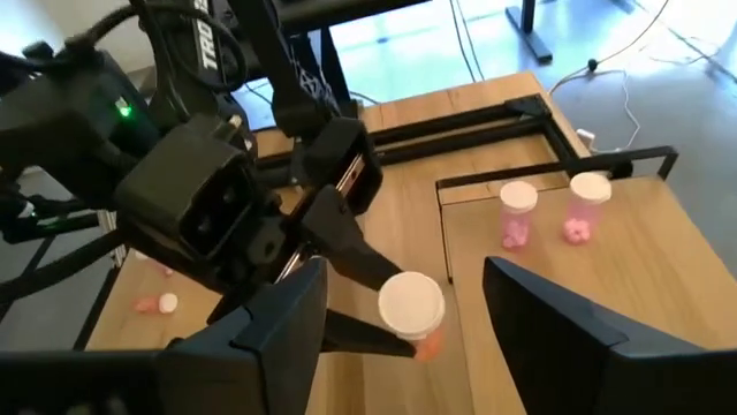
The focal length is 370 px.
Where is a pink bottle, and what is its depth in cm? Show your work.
Location: (518, 194)
Edge pixels: (501, 215), (530, 215)
Size in pixels = 530 − 501 = 29 px
Actual size ≈ 2.1 cm
Depth = focal length × actual size / size in pixels = 370 × 2.1 / 29 = 26.8 cm
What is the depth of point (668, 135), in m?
1.630
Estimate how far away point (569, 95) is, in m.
1.941
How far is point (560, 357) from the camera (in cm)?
7.0
